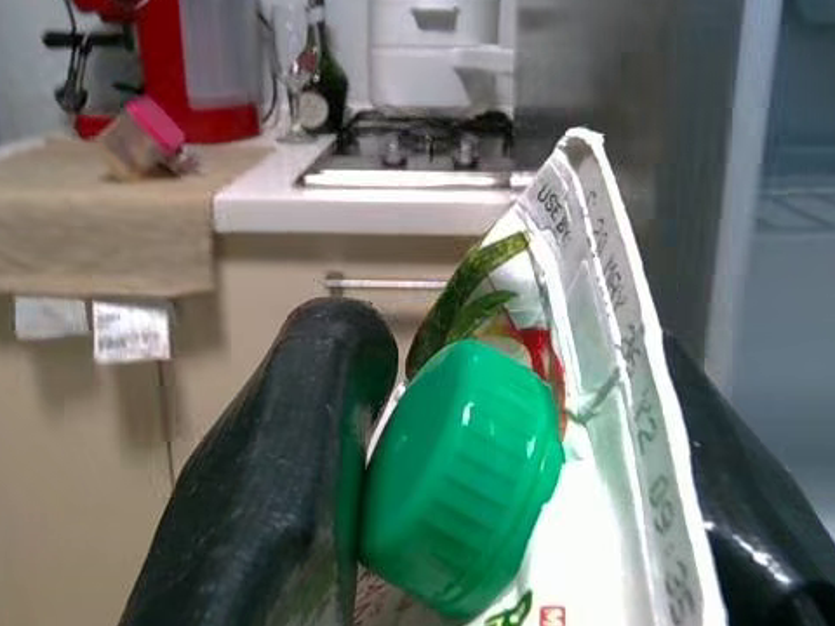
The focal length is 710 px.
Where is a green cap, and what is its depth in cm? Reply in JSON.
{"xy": [470, 456], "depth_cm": 7.2}
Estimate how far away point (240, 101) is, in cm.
105.3
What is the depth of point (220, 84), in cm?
101.9
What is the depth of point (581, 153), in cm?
9.7
